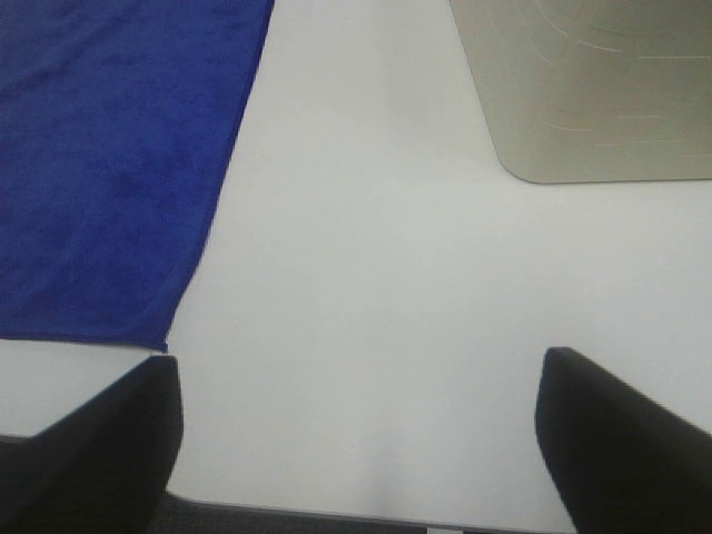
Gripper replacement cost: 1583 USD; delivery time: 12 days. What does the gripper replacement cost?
The gripper replacement costs 1583 USD.
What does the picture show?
A white table with a blue cloth on the left and a beige-grey, round-cornered object at the top right, seen between two dark gripper fingers.
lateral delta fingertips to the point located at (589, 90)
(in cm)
13.1 cm to the right or so.
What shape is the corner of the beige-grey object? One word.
Rounded
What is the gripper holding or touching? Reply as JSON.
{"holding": null, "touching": null}
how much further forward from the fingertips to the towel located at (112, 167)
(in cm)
Approx. 29.8 cm.
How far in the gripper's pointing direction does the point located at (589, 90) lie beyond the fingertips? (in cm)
21.2 cm forward.
